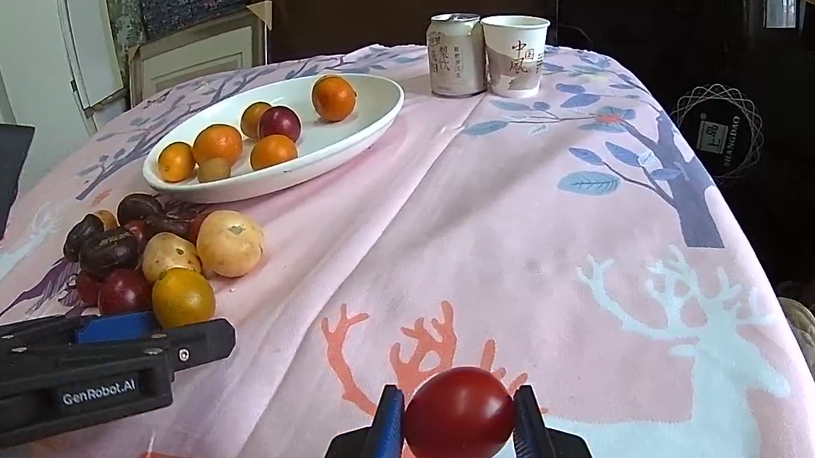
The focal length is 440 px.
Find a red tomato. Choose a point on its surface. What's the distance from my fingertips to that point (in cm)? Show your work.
Where the fingertips would meet: at (461, 408), depth ≈ 12.9 cm
Red tomato: at (460, 417), depth ≈ 10.7 cm
Forward = object depth - fingertip depth = 10.7 - 12.9 = -2.2 cm
Right of the fingertips ≈ -0.1 cm
Down from the fingertips ≈ -0.4 cm
Total distance = √(forward² + right² + down²) = √((-2.2)² + (-0.1)² + (-0.4)²) = 2.2 cm
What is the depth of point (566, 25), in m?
0.955
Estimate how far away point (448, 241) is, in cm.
24.5
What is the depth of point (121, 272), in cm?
20.4
